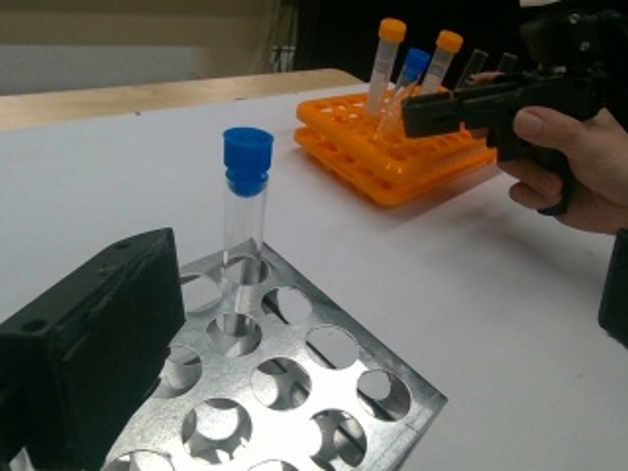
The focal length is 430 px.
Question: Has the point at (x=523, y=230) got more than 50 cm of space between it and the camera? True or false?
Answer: False

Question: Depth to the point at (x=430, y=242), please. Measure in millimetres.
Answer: About 342 mm

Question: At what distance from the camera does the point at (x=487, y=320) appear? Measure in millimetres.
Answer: About 282 mm

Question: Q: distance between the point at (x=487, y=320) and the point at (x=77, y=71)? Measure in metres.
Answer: About 2.054 m

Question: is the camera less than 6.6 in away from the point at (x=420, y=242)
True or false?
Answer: False

